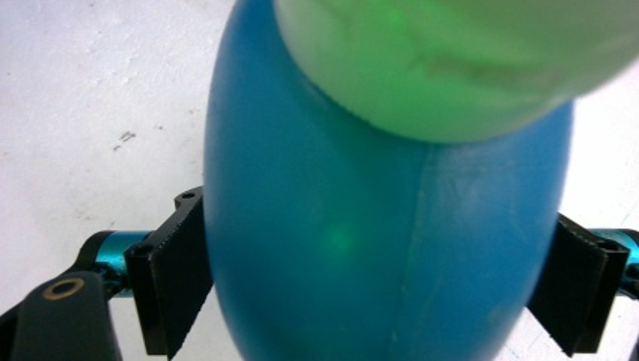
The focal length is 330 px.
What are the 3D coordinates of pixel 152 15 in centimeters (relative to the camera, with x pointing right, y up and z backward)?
(-12.1, 12.0, -23.8)

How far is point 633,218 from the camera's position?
218mm

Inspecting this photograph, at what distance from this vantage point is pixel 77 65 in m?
0.222

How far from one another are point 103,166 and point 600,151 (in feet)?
1.104

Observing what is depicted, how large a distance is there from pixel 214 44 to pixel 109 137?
96 mm

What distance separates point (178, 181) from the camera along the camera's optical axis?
204 millimetres

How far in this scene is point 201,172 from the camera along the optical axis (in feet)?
0.676

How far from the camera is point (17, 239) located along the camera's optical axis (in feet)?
0.615

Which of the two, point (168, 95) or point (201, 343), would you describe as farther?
point (168, 95)

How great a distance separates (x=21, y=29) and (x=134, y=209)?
0.159m

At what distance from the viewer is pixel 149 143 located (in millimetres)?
209

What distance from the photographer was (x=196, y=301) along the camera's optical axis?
8.1cm

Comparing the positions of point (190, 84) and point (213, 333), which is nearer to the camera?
point (213, 333)

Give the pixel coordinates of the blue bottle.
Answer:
[377,248]

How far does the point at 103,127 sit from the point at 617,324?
34.3 cm

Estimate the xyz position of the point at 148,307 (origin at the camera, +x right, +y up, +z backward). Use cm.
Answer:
(-3.5, -2.6, -6.7)

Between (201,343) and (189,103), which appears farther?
(189,103)

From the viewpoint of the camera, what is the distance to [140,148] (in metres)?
0.208
